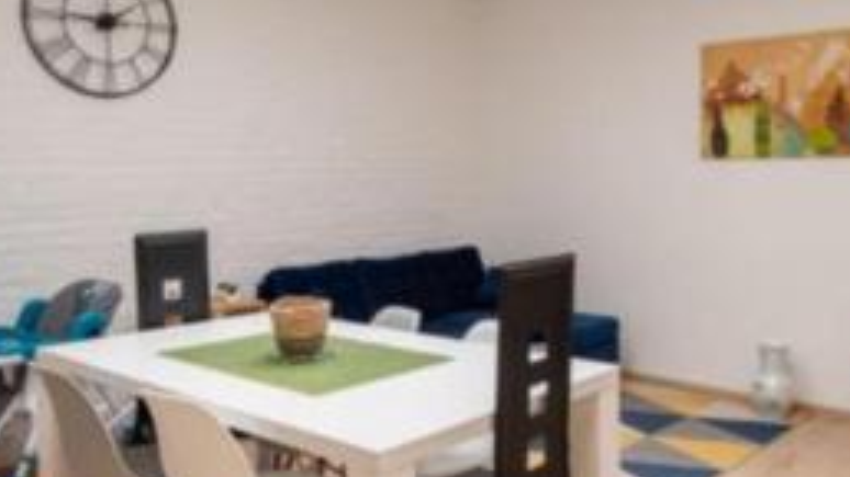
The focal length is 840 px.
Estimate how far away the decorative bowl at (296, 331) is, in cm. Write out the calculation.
Edge pixels: (299, 296), (299, 360)
Real span ≈ 19.3 cm
Span in pixels = 360 − 296 = 64 px
Depth = focal length × real span / span in pixels = 840 × 19.3 / 64 = 253.3 cm
